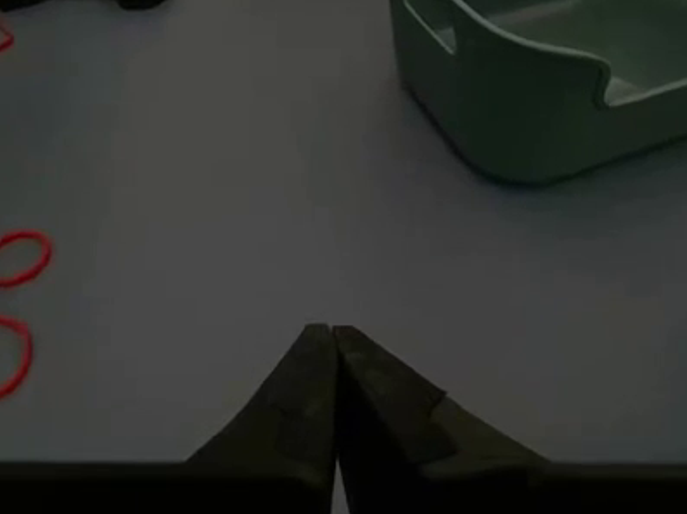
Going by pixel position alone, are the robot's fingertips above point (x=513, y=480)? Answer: yes
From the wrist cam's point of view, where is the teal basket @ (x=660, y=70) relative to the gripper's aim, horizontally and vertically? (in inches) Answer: right: 7.1, then up: 1.7
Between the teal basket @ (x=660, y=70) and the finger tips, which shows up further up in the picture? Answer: the teal basket @ (x=660, y=70)
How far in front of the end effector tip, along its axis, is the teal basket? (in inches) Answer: 8.0
